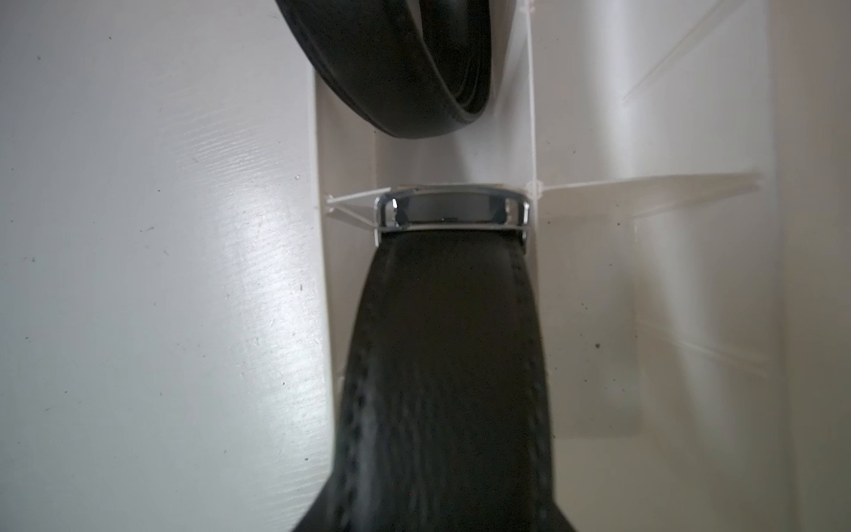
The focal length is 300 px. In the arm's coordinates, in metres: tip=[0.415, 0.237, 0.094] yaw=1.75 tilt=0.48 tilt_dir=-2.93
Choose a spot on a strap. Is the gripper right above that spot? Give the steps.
Strap: pixel (406, 471)
Going straight down, the gripper lands at: (431, 352)
Error right in the image ≈ -0.004 m
Error up in the image ≈ 0.017 m, ignoring height (the point only appears below the landing spot because of the viewpoint)
Image right, in the arm's axes = (cos(yaw), sin(yaw)) = (cos(1.75), sin(1.75)) = (-0.178, 0.984)
Image up, in the arm's axes = (-sin(yaw), cos(yaw)) = (-0.984, -0.178)
Move = error right * image right + error up * image up = -0.004 * (-0.178, 0.984) + 0.017 * (-0.984, -0.178) = (-0.016, -0.007) m
Goal = tip + move = (0.415, 0.237) + (-0.016, -0.007) = (0.399, 0.230) m
Distance to move = sqrt((-0.016)^2 + (-0.007)^2) = 0.017 m
Lined up (within 0.02 m)? 0.017 < 0.02, so yes
